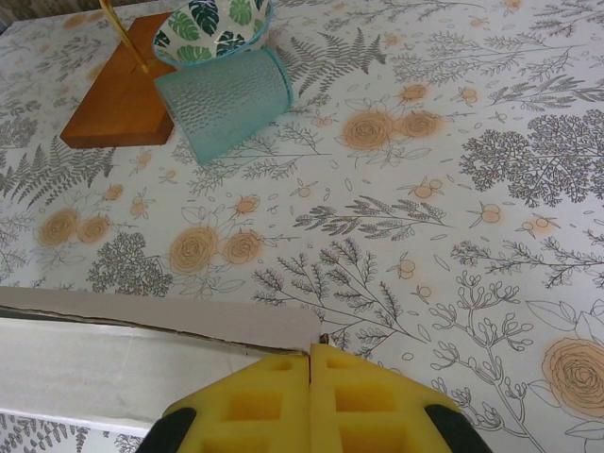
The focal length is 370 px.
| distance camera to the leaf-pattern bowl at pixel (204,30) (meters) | 0.396 |
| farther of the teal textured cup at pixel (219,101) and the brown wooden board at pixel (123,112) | brown wooden board |
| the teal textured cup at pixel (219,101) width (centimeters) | 6.5 |
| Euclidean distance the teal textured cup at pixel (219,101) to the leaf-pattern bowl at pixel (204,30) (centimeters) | 16.8 |
